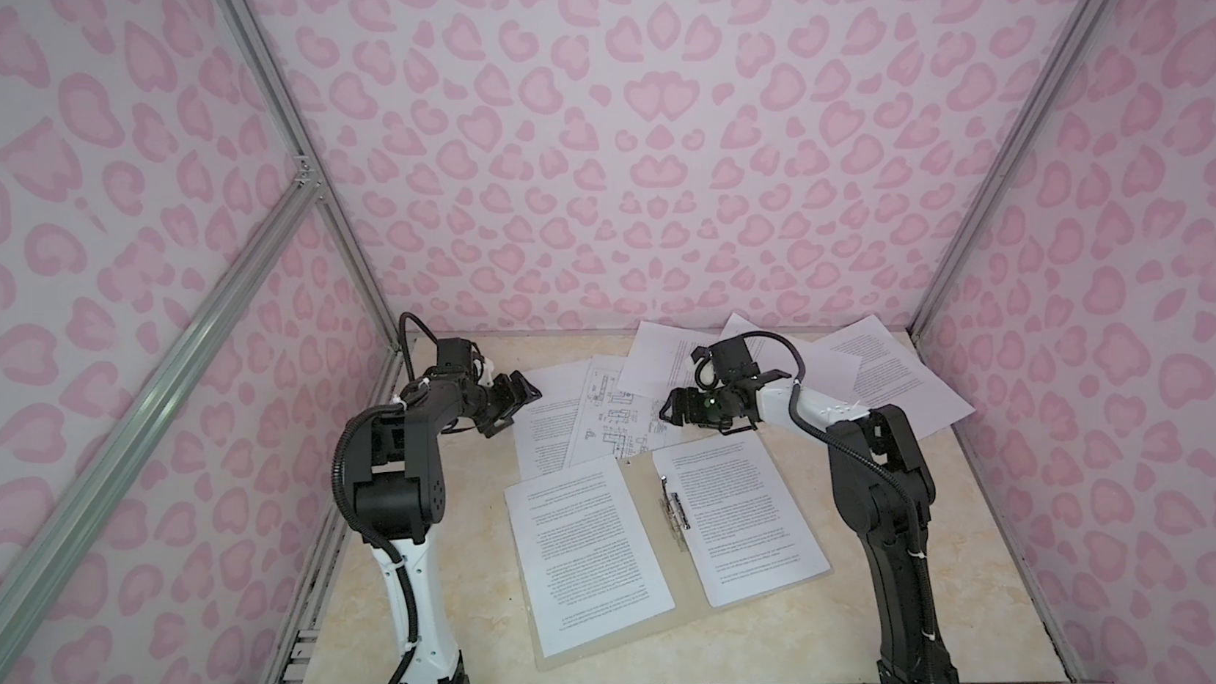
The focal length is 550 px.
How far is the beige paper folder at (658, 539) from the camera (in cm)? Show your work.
Edges: (631, 454), (685, 624)
Physical size ~ 30.5 cm
Size in pixels = sqrt((685 - 631)**2 + (624 - 454)**2) = 178 px
Distance = focal length * physical size / size in pixels = 550 * 30.5 / 178 = 94.2 cm
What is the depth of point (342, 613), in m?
0.856
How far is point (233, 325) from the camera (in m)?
0.738
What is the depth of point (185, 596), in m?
0.706
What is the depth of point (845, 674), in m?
0.793
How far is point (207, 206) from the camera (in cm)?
74.8
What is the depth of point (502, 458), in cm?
103.1
